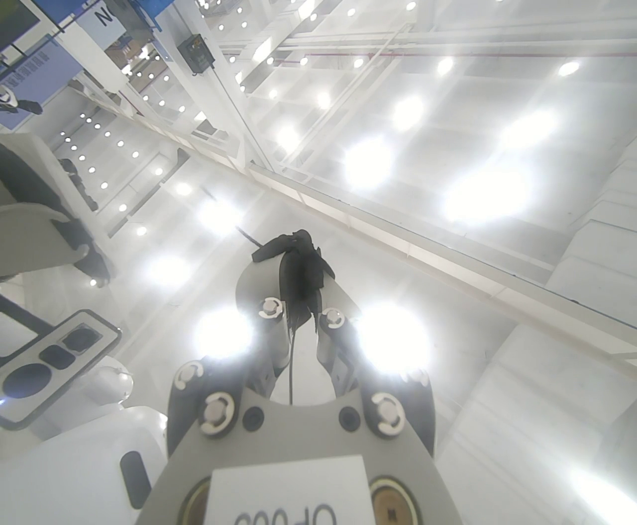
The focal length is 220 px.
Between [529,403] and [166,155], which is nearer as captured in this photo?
[529,403]

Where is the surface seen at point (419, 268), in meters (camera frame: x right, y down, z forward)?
(1.865, 0.121, 3.666)

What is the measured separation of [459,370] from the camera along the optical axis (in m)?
3.374

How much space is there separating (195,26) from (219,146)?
2153mm

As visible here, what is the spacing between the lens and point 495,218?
10.361 ft

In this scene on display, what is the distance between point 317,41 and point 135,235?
6411 millimetres

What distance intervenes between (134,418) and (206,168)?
6.794 metres

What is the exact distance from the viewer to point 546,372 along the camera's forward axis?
2.911 meters

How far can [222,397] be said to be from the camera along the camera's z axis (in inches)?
2.45

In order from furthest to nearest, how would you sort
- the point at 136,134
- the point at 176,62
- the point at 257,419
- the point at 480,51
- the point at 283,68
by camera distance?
the point at 136,134
the point at 283,68
the point at 176,62
the point at 480,51
the point at 257,419

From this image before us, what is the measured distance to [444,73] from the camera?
12.672ft

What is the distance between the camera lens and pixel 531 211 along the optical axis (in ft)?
9.794

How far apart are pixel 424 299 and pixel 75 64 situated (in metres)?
7.690

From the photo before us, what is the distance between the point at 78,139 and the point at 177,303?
18.792 feet

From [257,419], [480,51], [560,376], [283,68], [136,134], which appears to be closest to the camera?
[257,419]

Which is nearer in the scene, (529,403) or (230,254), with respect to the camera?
(529,403)

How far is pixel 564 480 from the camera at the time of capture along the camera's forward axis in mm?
2549

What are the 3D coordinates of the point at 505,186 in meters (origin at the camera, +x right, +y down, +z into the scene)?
(2.809, -1.049, 3.136)

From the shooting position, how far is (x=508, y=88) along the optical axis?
3.320 m

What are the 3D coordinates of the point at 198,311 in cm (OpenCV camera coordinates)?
(-225.3, 106.4, 462.2)

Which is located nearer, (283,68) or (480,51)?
(480,51)

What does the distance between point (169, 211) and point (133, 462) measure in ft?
21.315

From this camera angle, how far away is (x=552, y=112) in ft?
9.884
